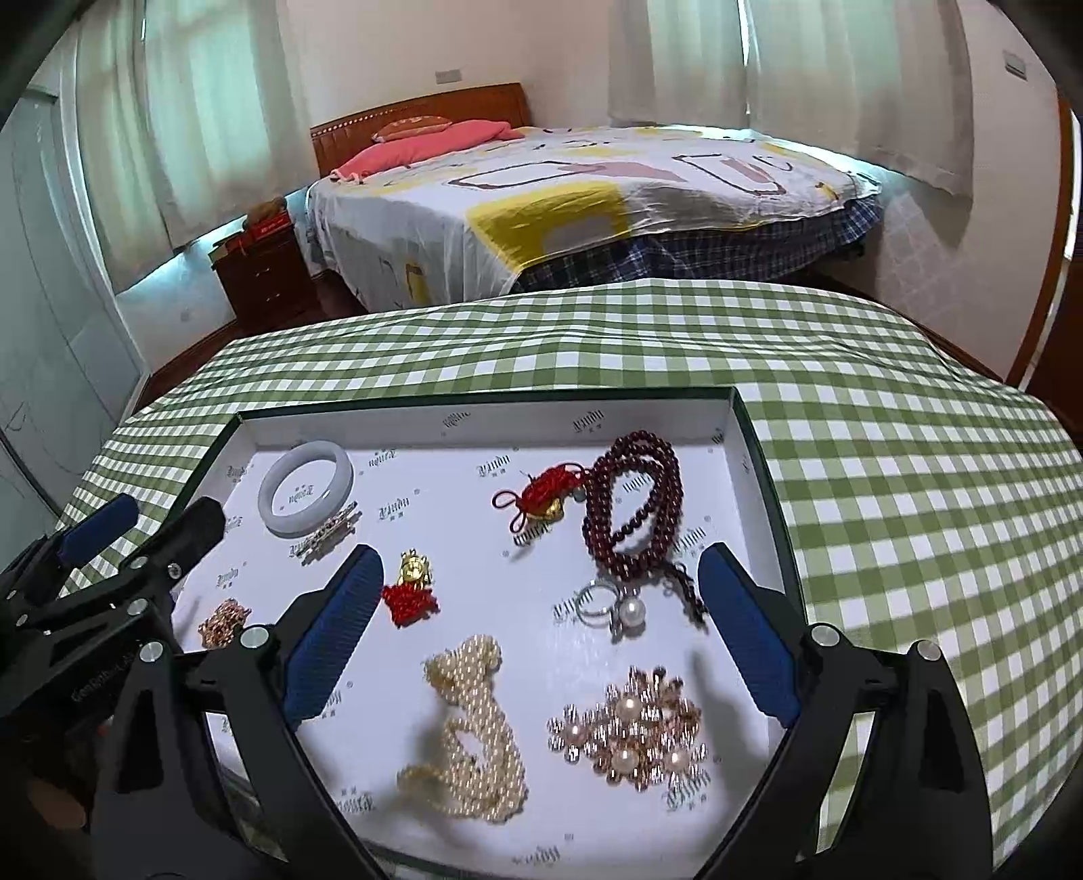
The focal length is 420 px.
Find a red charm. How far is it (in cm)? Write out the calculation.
Position in the image: (543, 499)
Edges: (534, 478), (554, 520)
Span in the image = √((554 - 534)² + (520 - 478)²) = 47 px
True span ≈ 2.2 cm
Depth = focal length × true span / span in the image = 420 × 2.2 / 47 = 19.7 cm
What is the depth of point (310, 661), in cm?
6.9
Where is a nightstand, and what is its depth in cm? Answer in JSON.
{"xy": [269, 286], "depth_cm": 164.4}
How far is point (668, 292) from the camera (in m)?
0.38
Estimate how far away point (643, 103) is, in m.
1.42
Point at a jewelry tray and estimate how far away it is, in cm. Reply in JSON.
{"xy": [430, 459], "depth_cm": 23.6}
